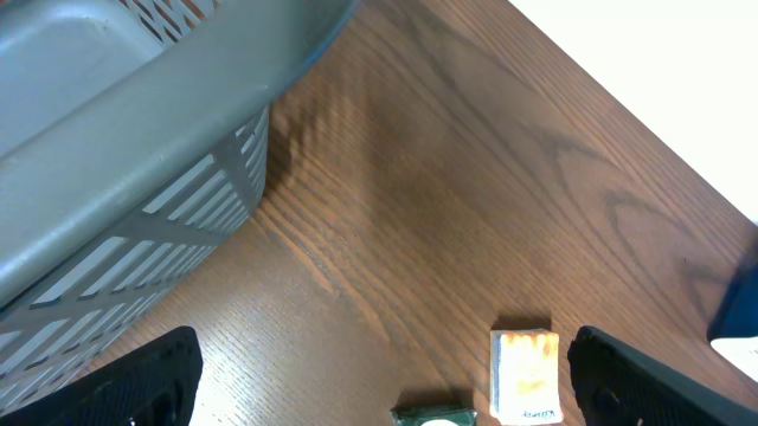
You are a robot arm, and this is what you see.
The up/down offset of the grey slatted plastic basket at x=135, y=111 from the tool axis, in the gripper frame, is 5.6 cm up.
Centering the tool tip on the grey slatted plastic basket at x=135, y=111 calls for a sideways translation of 5.1 cm to the left.
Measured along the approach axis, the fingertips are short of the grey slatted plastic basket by 1.1 cm.
